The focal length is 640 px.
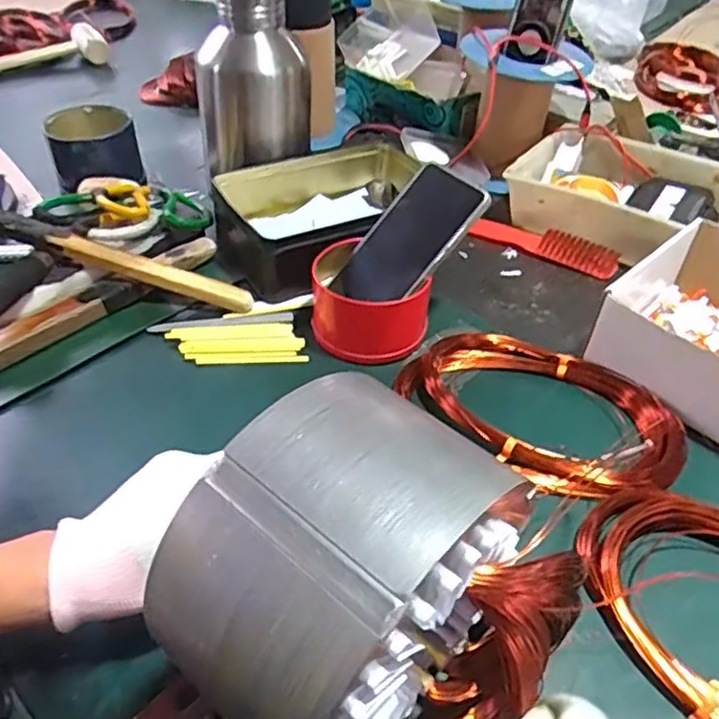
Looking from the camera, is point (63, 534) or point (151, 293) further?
point (151, 293)

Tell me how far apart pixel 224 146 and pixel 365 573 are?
0.652 meters

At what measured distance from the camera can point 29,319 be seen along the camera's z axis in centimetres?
55.3

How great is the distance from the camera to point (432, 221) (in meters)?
0.568

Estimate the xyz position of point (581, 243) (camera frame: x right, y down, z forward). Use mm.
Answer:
(241, -125, 706)

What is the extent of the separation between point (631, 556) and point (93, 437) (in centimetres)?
42.5

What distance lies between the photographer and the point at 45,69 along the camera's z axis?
1.094 meters

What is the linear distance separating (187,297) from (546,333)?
34.4cm

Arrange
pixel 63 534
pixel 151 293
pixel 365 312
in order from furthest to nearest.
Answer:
pixel 151 293, pixel 365 312, pixel 63 534

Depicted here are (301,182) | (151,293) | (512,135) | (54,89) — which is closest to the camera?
(151,293)

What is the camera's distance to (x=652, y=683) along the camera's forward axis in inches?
14.53

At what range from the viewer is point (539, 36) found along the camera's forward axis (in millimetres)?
760

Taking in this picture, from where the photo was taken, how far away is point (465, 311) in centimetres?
63.5

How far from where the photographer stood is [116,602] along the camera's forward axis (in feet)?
1.080

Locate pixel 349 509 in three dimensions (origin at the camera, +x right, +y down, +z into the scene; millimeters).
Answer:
(-3, 52, 221)

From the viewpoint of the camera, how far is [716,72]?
1103 millimetres

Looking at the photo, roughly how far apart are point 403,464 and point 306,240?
1.314 feet

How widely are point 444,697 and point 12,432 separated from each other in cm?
39.9

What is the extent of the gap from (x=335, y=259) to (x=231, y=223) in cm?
16.0

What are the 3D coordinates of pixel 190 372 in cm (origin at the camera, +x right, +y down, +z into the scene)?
(-15.0, 1.2, 56.6)

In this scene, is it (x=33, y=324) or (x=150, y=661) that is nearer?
(x=150, y=661)

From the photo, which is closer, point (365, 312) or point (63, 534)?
point (63, 534)

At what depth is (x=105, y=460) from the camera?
0.533 metres
